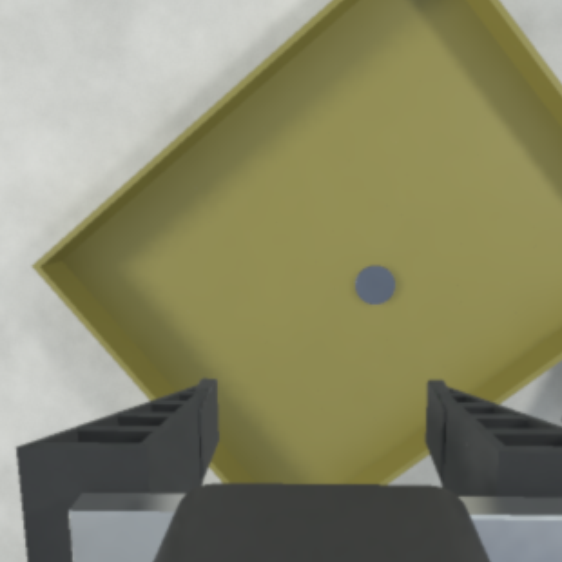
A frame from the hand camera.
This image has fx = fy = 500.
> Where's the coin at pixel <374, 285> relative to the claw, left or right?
right
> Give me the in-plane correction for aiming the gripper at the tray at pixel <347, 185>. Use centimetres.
right by 1.4 cm, up by 6.4 cm
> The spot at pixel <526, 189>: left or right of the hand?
right
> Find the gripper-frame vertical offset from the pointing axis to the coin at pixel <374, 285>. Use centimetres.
up by 0.7 cm
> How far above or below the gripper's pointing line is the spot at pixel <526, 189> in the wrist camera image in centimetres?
up by 6.2 cm
